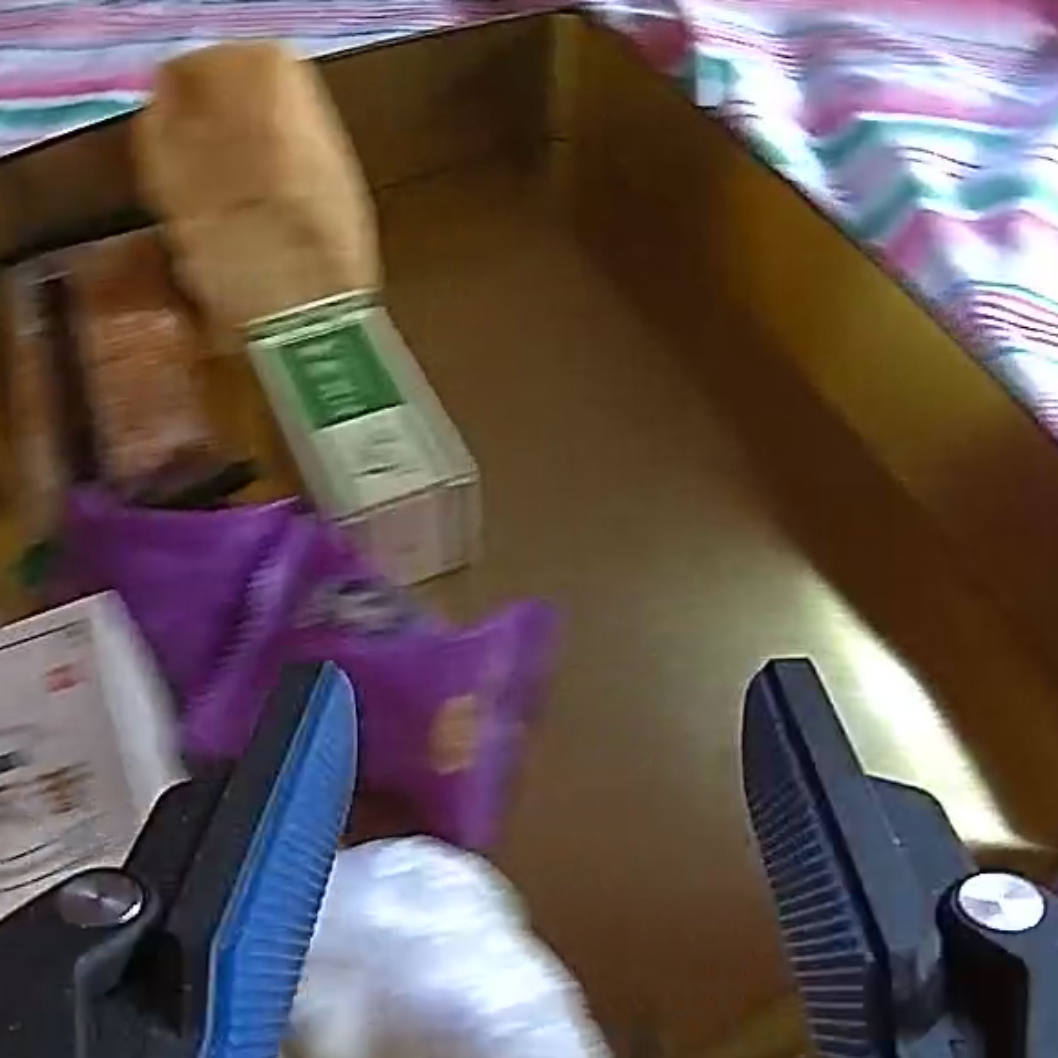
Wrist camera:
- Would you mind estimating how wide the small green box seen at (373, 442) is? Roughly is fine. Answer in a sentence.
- That'd be about 36 millimetres.
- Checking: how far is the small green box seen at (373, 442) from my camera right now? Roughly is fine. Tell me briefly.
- Somewhere near 243 millimetres.
